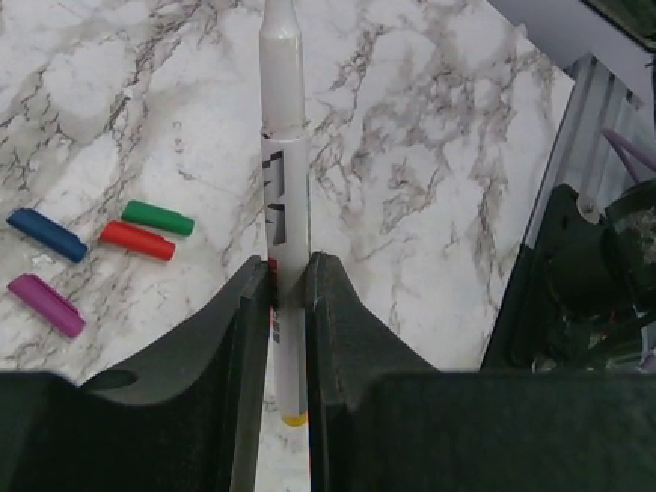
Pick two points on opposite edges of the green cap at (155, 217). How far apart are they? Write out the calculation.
Physical size ~ 4.0 cm
Edges: (126, 210), (193, 226)
Size in pixels = sqrt((193 - 126)**2 + (226 - 210)**2) = 69 px
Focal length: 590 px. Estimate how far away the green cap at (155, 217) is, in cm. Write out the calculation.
Distance from the camera = focal length * physical size / size in pixels = 590 * 4.0 / 69 = 34.2 cm
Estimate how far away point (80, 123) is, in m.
0.355
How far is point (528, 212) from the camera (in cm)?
52.2
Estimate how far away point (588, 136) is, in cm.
61.0
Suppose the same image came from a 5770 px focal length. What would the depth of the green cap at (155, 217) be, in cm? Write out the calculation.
Distance from the camera = focal length * physical size / size in pixels = 5770 * 4.0 / 69 = 334.5 cm
